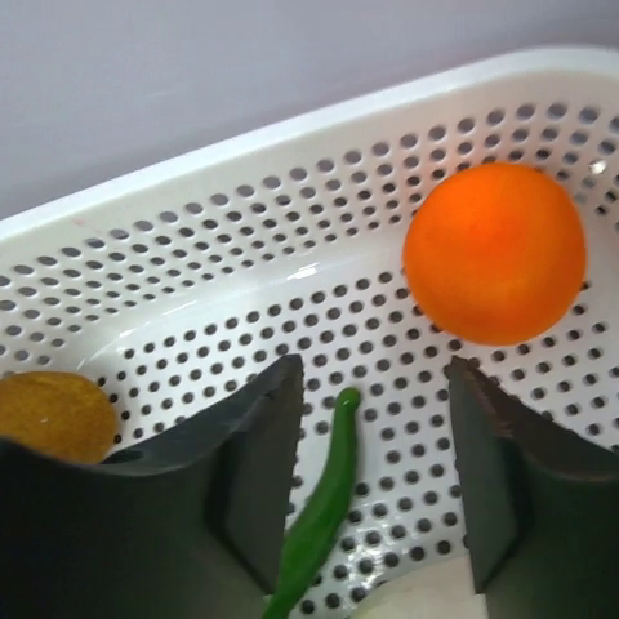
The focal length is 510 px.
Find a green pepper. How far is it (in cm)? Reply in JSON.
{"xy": [311, 535], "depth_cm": 21.8}
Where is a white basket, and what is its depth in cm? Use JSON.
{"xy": [163, 283], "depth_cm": 25.1}
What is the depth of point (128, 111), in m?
0.199
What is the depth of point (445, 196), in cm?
20.5
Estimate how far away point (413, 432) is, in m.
0.236
